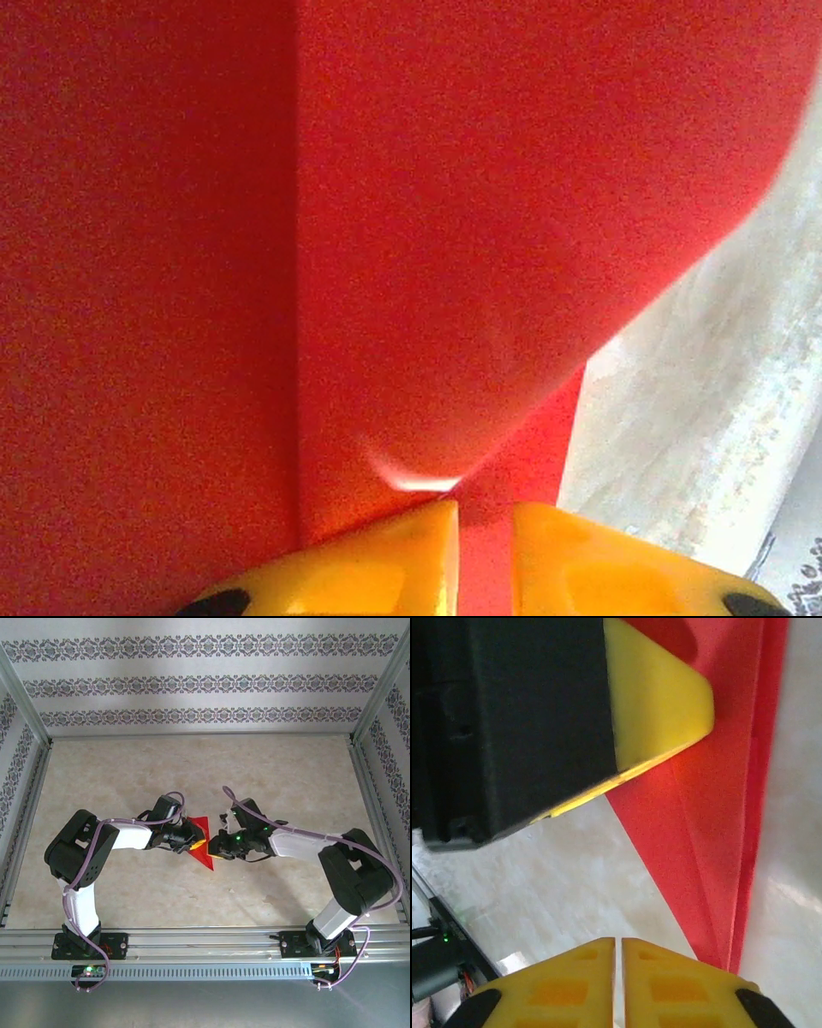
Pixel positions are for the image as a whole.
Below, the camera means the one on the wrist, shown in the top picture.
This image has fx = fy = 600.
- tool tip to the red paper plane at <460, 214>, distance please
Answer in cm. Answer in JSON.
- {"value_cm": 5.1}
